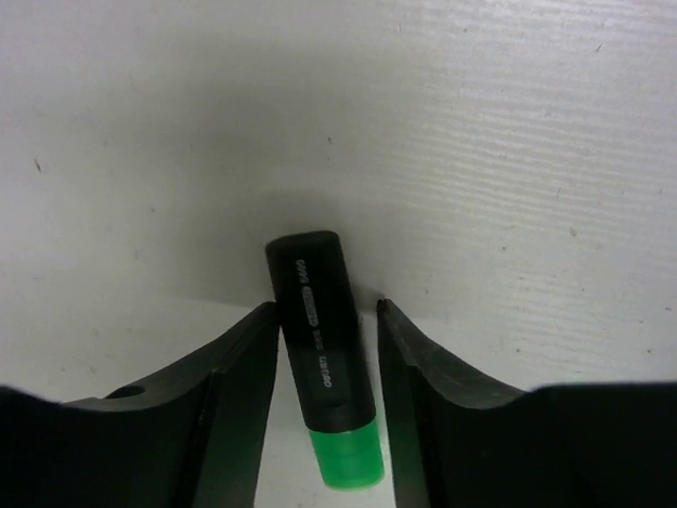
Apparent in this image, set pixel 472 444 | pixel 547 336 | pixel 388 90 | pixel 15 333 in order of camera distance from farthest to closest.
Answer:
pixel 15 333 → pixel 547 336 → pixel 388 90 → pixel 472 444

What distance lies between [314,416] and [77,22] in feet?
0.469

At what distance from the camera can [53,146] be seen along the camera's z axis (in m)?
0.137

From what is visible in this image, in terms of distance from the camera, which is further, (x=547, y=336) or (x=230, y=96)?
(x=547, y=336)

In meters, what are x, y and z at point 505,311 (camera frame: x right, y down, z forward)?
(0.058, 0.020, 0.147)

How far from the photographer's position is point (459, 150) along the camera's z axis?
0.413 feet

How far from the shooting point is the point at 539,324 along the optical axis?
14.8cm

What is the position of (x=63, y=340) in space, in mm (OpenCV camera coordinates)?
(-110, 35, 170)

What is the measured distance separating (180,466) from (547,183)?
12.0cm

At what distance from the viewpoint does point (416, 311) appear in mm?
150

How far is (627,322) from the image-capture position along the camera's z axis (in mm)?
144

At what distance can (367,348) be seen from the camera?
0.520 feet

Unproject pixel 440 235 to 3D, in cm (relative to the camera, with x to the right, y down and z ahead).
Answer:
(3.3, -0.6, 13.8)

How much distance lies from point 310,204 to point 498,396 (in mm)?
88

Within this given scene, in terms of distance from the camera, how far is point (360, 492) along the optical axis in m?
0.191

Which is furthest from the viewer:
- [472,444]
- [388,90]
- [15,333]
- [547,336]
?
[15,333]

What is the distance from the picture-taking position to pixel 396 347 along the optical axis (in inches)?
3.90

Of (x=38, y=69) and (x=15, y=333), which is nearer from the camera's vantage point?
(x=38, y=69)

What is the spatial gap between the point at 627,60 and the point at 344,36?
0.076m

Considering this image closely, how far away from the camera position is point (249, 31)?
11.8 centimetres

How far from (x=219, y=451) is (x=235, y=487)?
0.018m

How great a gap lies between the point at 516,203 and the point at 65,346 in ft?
0.582
